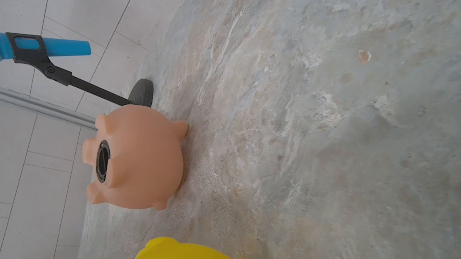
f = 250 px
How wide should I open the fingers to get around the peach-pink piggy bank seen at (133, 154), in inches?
roughly 4.7 inches
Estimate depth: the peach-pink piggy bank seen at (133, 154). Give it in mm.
roughly 258 millimetres
